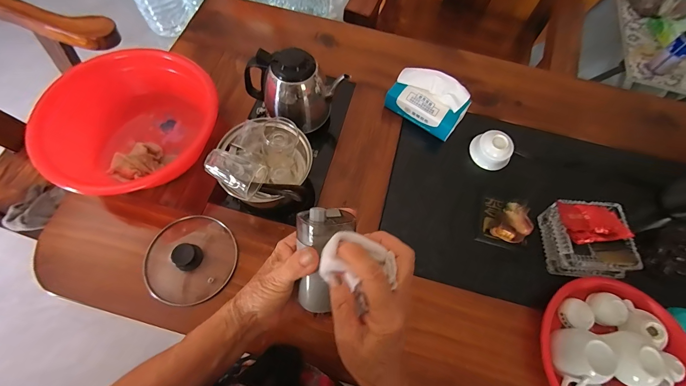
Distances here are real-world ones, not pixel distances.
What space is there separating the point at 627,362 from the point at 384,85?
65.3cm

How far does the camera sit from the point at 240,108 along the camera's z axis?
68.6cm

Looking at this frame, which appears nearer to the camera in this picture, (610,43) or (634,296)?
(634,296)

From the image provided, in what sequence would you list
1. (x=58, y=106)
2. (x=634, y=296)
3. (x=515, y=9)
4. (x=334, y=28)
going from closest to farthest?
1. (x=634, y=296)
2. (x=58, y=106)
3. (x=334, y=28)
4. (x=515, y=9)

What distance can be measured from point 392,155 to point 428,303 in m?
0.298

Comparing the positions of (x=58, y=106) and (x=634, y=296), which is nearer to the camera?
(x=634, y=296)

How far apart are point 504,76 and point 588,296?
49.3 centimetres

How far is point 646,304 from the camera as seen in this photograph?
0.513 m

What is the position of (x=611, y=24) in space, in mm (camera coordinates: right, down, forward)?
(1211, -757, 1402)

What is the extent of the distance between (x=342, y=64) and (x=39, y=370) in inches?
57.44

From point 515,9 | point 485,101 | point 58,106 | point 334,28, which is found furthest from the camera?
point 515,9

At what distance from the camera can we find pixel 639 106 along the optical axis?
28.51 inches

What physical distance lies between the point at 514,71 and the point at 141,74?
823 millimetres

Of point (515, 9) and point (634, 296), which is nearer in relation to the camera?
point (634, 296)

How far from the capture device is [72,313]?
1.146 meters

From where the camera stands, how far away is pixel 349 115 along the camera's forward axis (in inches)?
26.68

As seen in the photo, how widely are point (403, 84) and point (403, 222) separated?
29.2 cm

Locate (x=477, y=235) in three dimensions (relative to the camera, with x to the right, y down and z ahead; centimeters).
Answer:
(25.7, 8.1, 59.3)

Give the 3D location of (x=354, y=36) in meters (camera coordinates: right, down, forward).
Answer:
(0.030, -0.401, 0.800)

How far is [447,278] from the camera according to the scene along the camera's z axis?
0.560m

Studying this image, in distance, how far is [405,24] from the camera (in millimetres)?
1265

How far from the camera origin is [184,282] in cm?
59.2

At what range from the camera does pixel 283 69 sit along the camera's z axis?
55.0 centimetres
